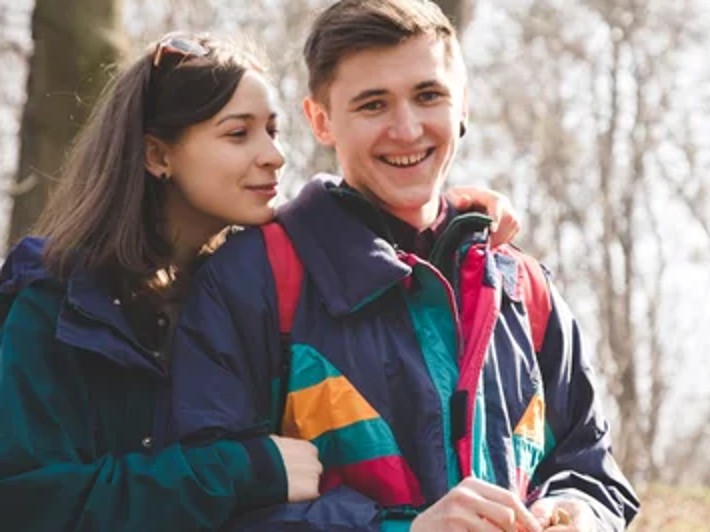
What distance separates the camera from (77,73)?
501 cm

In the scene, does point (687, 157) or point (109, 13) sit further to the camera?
point (687, 157)

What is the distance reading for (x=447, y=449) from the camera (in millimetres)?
2332

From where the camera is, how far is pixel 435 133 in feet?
8.61

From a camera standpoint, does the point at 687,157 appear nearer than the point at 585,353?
No

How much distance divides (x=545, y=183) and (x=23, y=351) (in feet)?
61.9

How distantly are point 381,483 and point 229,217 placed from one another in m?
0.80

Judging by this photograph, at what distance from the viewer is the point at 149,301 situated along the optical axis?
2688 millimetres

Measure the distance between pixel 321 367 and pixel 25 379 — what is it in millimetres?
607

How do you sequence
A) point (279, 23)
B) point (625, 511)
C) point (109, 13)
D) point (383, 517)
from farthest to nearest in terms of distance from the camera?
point (279, 23)
point (109, 13)
point (625, 511)
point (383, 517)

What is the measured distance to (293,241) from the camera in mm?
2554

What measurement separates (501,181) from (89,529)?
18435 mm

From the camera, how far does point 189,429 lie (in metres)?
2.30

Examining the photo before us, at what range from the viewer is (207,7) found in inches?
407

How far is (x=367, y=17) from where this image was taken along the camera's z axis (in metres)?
2.60

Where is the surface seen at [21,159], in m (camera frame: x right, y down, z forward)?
(-1.43, -0.46, 5.18)

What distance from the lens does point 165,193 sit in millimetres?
2921

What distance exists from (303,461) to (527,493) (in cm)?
55

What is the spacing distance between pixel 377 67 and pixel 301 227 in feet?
1.26

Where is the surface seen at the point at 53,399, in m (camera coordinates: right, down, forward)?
(-0.61, 0.27, 2.45)

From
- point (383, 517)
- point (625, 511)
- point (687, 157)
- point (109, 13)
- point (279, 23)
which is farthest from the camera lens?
point (687, 157)

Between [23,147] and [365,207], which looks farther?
[23,147]

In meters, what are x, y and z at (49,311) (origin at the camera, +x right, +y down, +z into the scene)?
(-0.65, 0.10, 2.55)
